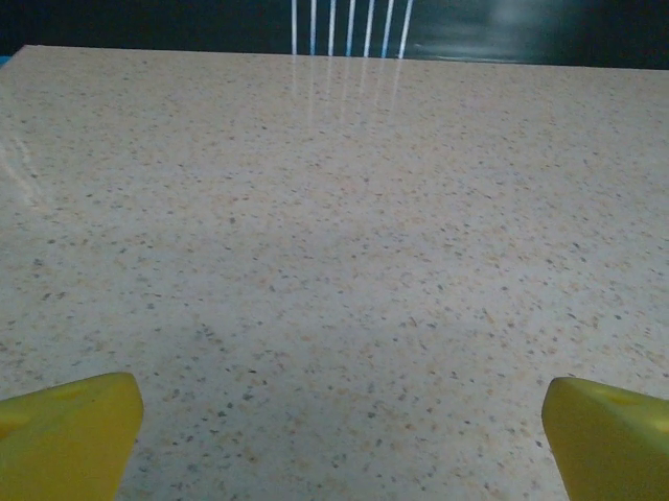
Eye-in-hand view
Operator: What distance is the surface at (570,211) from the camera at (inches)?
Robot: 10.7in.
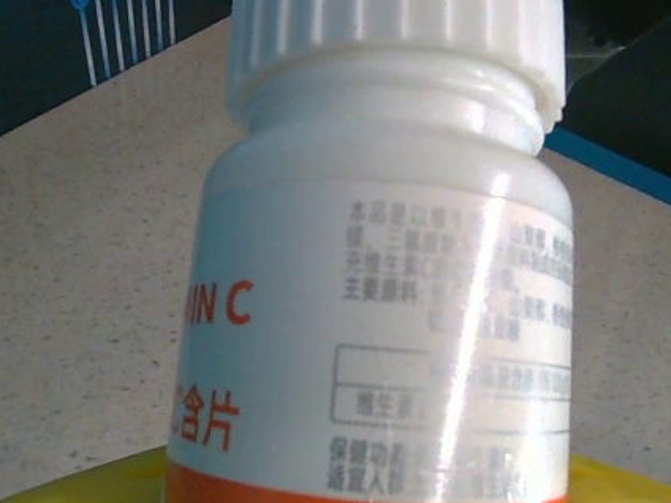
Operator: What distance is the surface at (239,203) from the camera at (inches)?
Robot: 2.6in.
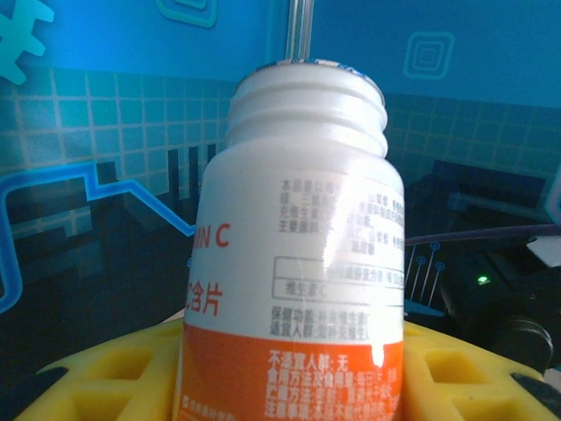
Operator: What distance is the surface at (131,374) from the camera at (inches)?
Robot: 2.8in.
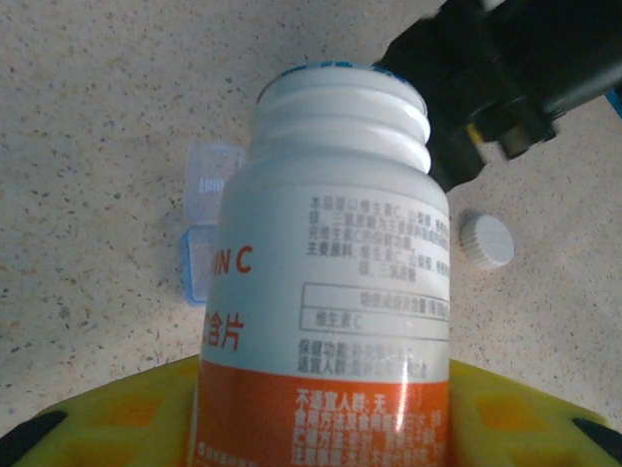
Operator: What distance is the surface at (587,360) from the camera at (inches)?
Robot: 12.4in.
